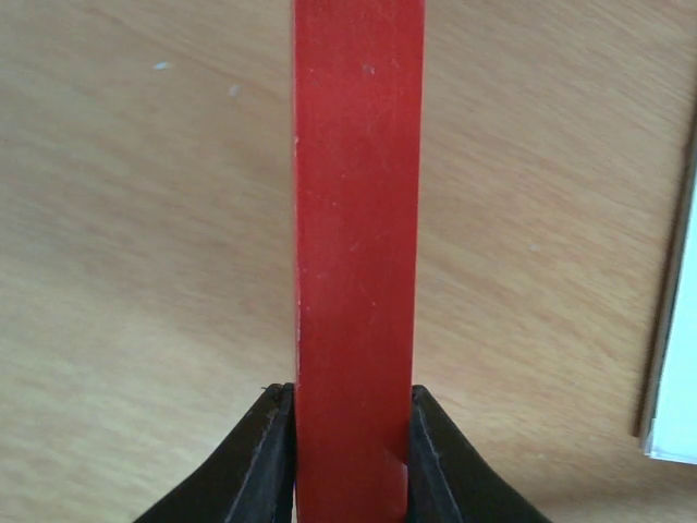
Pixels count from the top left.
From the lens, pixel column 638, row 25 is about 17.8cm away.
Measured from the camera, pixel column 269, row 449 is 6.3cm away.
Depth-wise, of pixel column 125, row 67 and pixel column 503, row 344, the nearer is pixel column 125, row 67.
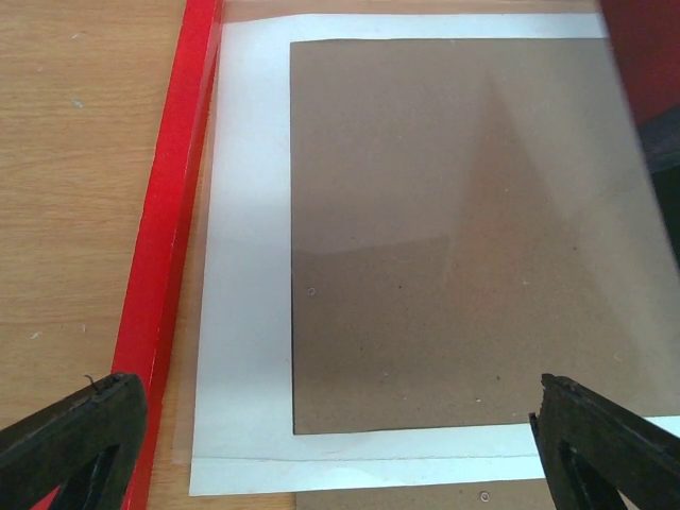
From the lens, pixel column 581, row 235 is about 24.7cm away.
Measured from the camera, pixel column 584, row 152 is 26.7cm away.
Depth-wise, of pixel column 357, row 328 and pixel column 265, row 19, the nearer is pixel column 357, row 328.
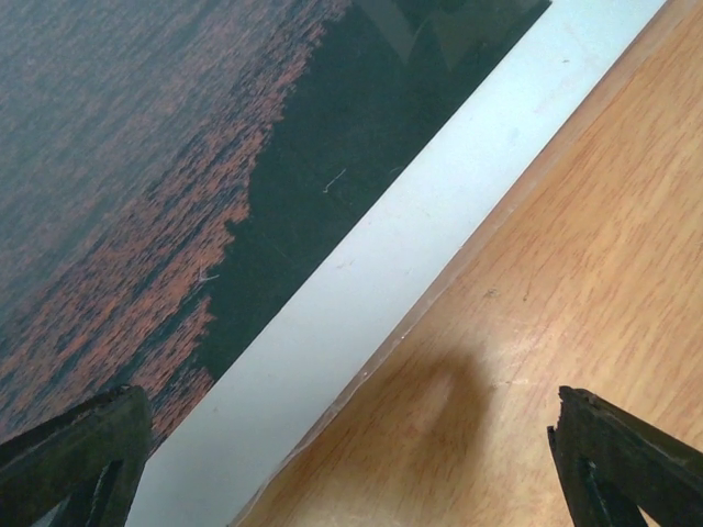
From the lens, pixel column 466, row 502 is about 11.7cm away.
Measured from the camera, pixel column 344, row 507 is 11.4cm away.
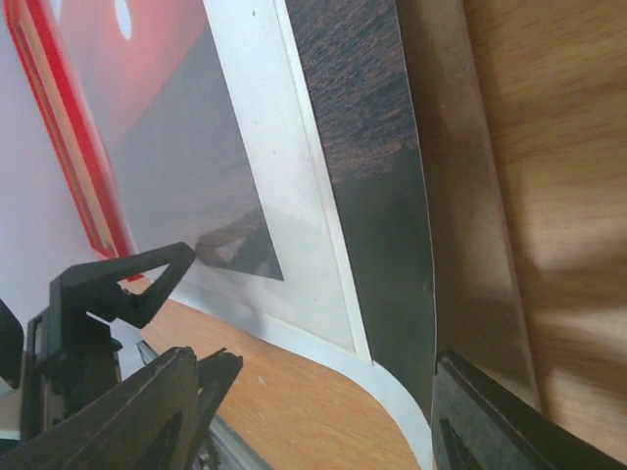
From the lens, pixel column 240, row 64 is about 14.1cm away.
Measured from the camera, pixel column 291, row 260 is 15.8cm away.
